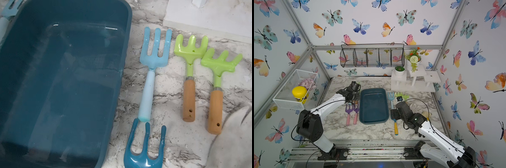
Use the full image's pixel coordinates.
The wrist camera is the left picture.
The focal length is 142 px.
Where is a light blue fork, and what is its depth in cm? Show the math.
Position in the image: (150, 71)
Edges: (144, 122), (158, 28)
Size in the image = sqrt((158 - 144)**2 + (122 - 28)**2) = 95 px
True size ~ 20.4 cm
Depth = focal length * true size / size in the image = 142 * 20.4 / 95 = 30.5 cm
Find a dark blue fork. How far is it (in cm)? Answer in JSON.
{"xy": [141, 166], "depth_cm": 25.0}
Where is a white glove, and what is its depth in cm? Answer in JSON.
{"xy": [248, 146], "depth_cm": 25.5}
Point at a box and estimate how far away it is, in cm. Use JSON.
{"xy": [33, 89], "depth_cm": 31.2}
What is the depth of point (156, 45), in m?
0.339
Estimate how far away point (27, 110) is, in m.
0.296
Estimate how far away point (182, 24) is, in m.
0.348
